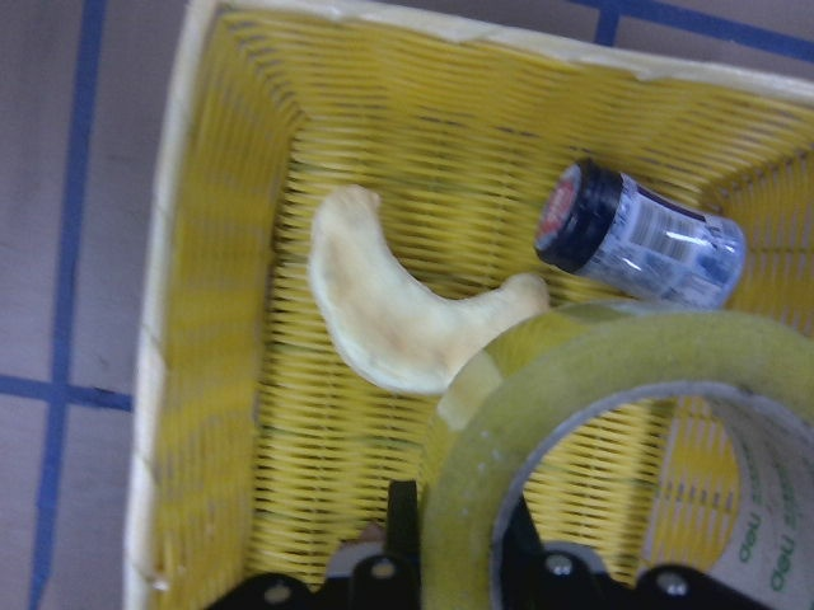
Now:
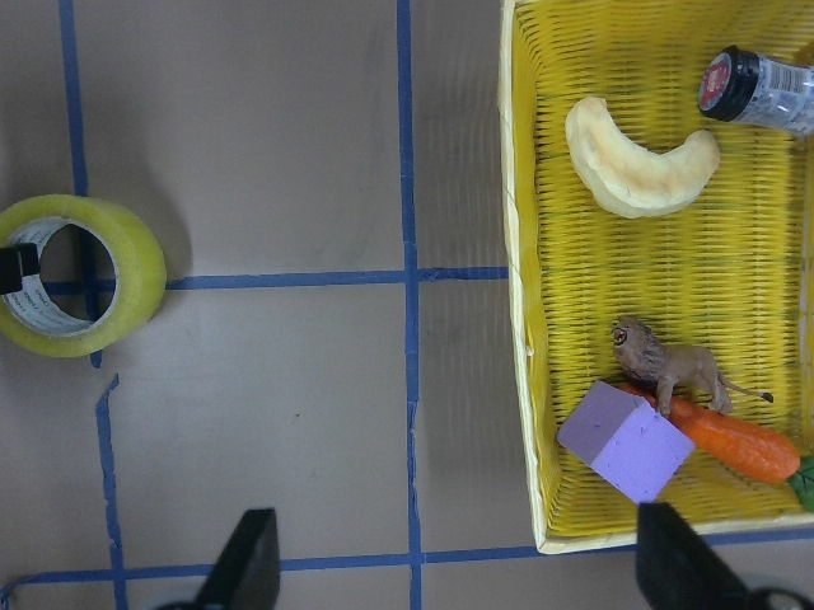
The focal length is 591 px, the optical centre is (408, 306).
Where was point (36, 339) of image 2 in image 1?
out of view
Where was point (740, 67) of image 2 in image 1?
[588, 197]
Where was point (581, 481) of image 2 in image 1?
out of view
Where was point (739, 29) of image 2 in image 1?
[618, 131]
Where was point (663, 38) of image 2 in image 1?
[500, 118]
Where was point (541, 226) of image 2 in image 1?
[267, 363]
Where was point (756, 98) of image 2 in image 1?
[604, 253]
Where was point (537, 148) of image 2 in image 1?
[277, 242]
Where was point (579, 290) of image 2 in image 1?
[313, 468]
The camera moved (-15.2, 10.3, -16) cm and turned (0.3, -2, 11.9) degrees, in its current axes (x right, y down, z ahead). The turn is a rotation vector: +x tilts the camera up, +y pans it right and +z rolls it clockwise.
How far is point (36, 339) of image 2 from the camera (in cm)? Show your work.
Same point in image 1: out of view, so can't triangulate
Depth by eye ≈ 40.1 cm
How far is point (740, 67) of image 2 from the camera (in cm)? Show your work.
Same point in image 1: (588, 197)
Lens distortion: small
Without the rotation = (588, 197) rotated by (-0.3, 2, -11.9) degrees = (584, 162)
Parallax in x = 584 - 740 = -156 px
Pixels from centre = 584 - 408 = 176 px
Depth = (focal length * move right - pixels from centre * move ahead) / parallax = (591 * (-15.2) - 176 * (-16)) / (-156) = (-8983.2 - (-2816)) / (-156) = -6167.2 / (-156) = 39.5 cm
